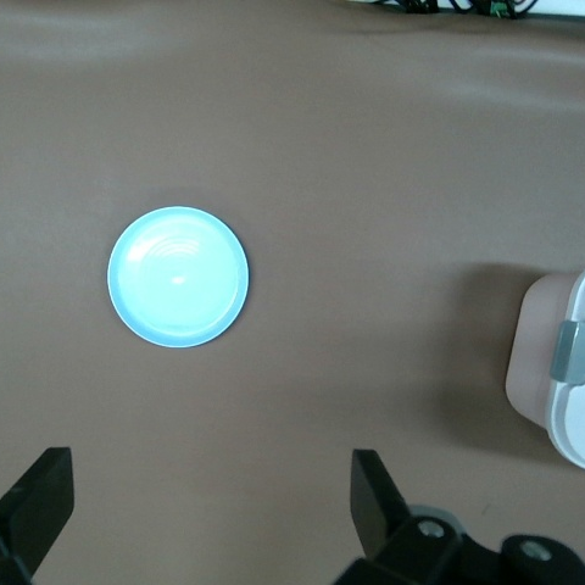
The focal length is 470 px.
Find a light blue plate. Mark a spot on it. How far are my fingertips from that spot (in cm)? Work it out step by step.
Where the fingertips would meet: at (211, 476), depth ≈ 16.4 cm
Light blue plate: at (177, 267), depth ≈ 63.2 cm
Ahead = object depth - fingertip depth = 63.2 - 16.4 = 46.8 cm
Right of the fingertips ≈ -7.5 cm
Down from the fingertips ≈ -10.3 cm
Total distance = √(ahead² + right² + down²) = √(46.8² + (-7.5)² + (-10.3)²) = 48.5 cm
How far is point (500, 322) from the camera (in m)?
0.640
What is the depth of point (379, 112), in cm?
63.1
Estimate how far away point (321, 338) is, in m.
0.641
